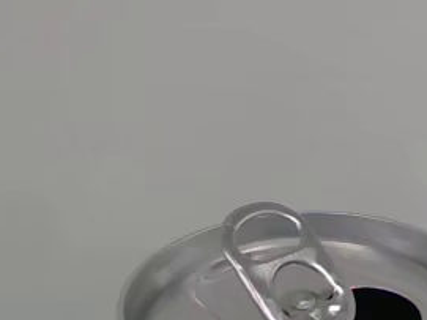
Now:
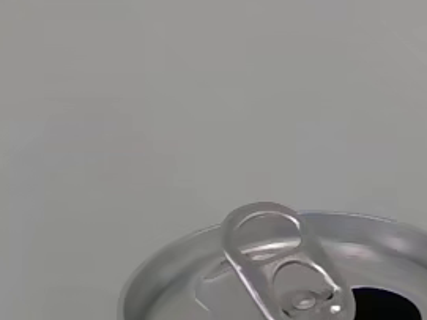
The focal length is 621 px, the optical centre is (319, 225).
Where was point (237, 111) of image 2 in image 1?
[242, 121]
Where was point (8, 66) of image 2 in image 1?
[85, 83]
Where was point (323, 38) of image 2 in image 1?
[303, 73]
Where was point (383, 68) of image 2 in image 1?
[344, 95]
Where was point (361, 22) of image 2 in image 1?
[329, 63]
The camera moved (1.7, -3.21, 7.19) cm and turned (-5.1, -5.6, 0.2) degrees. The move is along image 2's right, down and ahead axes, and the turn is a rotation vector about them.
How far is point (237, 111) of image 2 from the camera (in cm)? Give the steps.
Same point in image 1: (242, 121)
Lens distortion: small
Without the rotation = (242, 121) rotated by (5.1, 5.6, -0.2) degrees = (302, 64)
Parallax in x = 302 - 237 = 65 px
Pixels from centre = 302 - 319 = -17 px
Depth = (focal length · move right - pixels from centre · move ahead) / parallax = (621 · 1.7 - (-17) · 7.19) / 65 = (1055.7 - (-122.23)) / 65 = 1177.93 / 65 = 18.1 cm
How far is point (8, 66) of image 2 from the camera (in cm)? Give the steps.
Same point in image 1: (85, 83)
Lens distortion: small
Without the rotation = (85, 83) rotated by (5.1, 5.6, -0.2) degrees = (147, 30)
Parallax in x = 147 - 8 = 139 px
Pixels from centre = 147 - 319 = -172 px
Depth = (focal length · move right - pixels from centre · move ahead) / parallax = (621 · 1.7 - (-172) · 7.19) / 139 = (1055.7 - (-1236.68)) / 139 = 2292.38 / 139 = 16.5 cm
